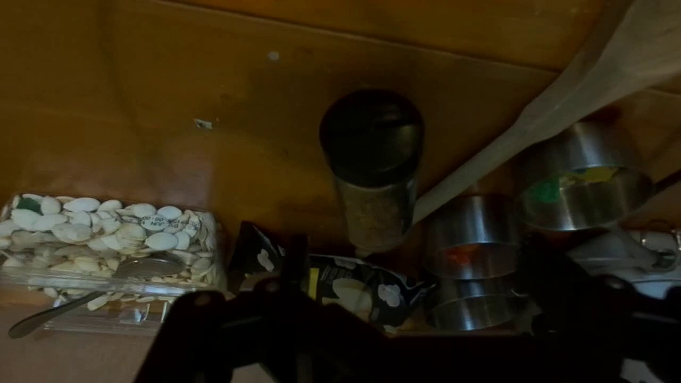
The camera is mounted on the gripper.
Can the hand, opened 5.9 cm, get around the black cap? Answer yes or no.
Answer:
yes
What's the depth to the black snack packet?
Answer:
31.3 cm
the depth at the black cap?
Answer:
16.3 cm
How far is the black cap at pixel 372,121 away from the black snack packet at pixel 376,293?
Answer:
18.6 cm
